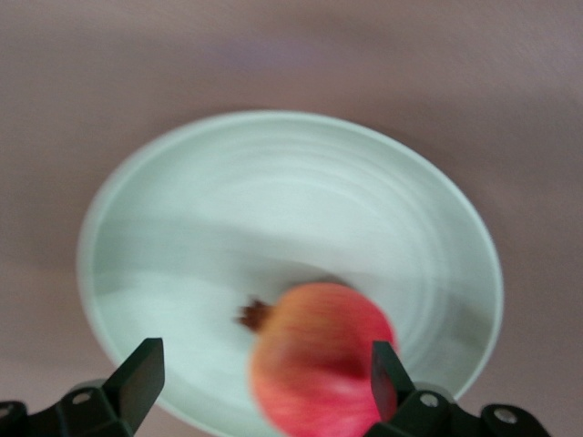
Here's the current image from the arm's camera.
1. Distance from the jaw tips to the plate at pixel column 229, row 201 along the approach axis, in centimetres? Reply in plain English.
Only counting the approach direction, the plate at pixel column 229, row 201 is forward of the fingertip plane by 3.6 cm.
2. Give the sideways, vertical and forward/back distances from the fingertips to the apple at pixel column 318, row 365. Give it in centimetres. Reply in plain English.
The TCP reaches the apple at pixel column 318, row 365 after a tool-frame translation of 2.1 cm to the right, 0.1 cm down and 1.4 cm back.
3. Move the end effector until it points at the plate at pixel column 229, row 201 — how far in each direction, sideways and vertical, in centimetres? Reply in plain English.
You point straight at the plate at pixel column 229, row 201 after moving 2.4 cm to the left and 6.6 cm up.
